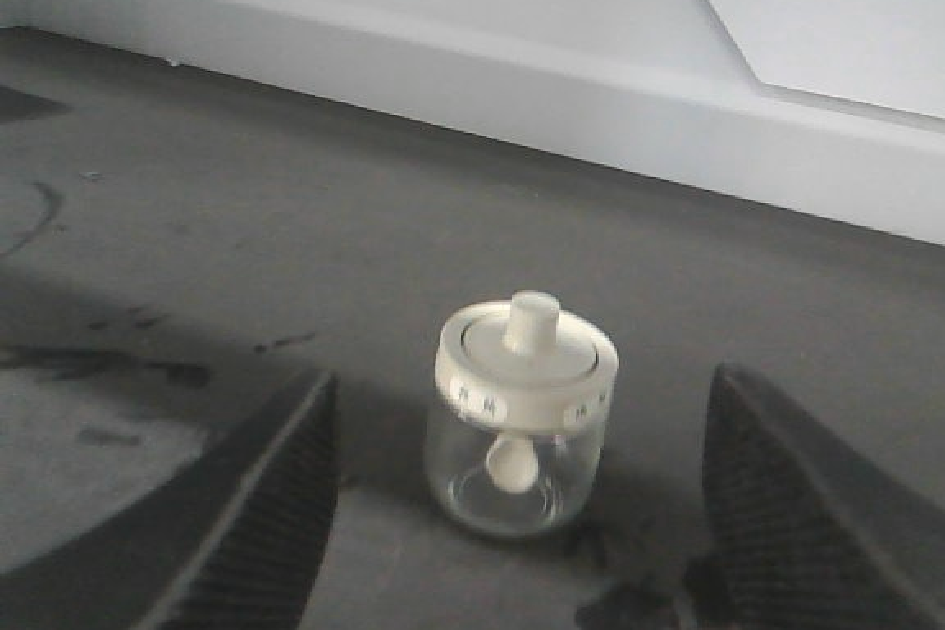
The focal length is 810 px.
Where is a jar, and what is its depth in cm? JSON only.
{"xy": [522, 417], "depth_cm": 33.0}
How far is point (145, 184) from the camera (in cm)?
67.2
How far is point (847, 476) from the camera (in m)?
0.086
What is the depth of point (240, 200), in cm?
66.9
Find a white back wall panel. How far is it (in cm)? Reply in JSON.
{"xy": [542, 13], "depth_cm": 88.2}
